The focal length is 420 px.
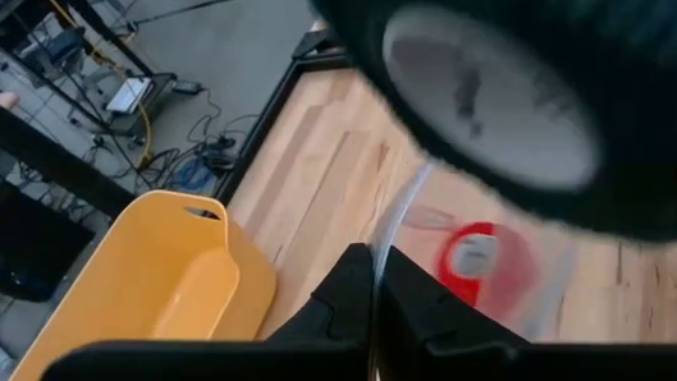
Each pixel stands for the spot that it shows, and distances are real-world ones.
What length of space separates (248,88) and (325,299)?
2569mm

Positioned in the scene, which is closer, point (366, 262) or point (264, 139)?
point (366, 262)

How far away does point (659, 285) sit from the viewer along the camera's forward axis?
0.313 meters

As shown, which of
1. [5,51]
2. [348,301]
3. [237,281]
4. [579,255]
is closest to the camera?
[348,301]

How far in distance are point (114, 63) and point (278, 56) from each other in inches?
59.73

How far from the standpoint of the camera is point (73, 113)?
302.9cm

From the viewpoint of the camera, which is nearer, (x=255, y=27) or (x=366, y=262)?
(x=366, y=262)

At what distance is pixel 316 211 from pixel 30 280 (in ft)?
8.074

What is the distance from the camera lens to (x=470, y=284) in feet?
1.228

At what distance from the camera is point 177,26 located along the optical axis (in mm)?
3654

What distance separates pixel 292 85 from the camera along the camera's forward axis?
0.682 meters

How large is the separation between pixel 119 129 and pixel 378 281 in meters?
3.063

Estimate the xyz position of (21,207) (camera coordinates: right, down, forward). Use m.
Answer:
(-1.706, 0.093, 2.164)

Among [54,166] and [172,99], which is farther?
[172,99]

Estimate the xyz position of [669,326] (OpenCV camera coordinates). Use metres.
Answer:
(0.236, 0.097, 0.297)

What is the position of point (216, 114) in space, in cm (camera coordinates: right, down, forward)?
(-73.9, -46.1, 249.7)

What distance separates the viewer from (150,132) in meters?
2.753

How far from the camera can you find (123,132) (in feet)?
8.911

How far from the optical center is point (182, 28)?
3.566 m

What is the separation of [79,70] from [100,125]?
0.748 m

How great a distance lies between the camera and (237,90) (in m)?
2.546

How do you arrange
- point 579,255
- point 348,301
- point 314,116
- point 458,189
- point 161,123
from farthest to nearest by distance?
point 161,123, point 314,116, point 458,189, point 579,255, point 348,301

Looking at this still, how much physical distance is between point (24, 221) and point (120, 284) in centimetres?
224.7
